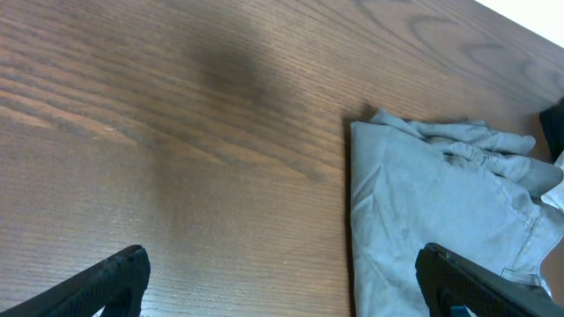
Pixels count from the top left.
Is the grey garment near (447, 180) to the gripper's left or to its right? right
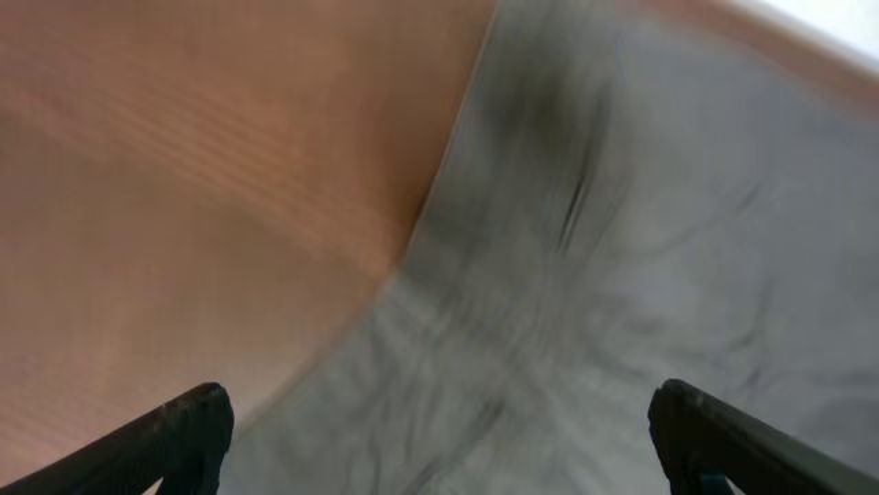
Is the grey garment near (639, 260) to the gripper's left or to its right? right
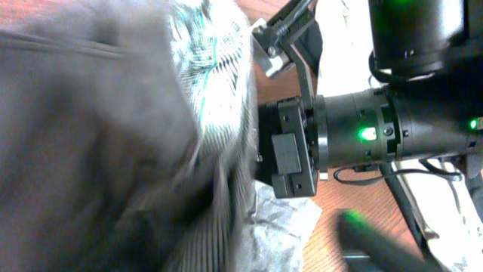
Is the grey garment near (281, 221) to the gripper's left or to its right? right
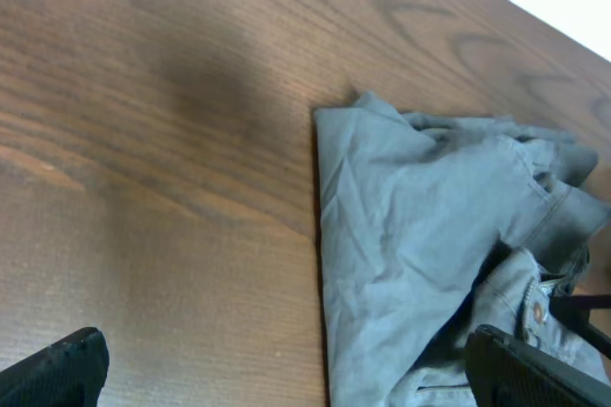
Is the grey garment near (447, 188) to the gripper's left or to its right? right
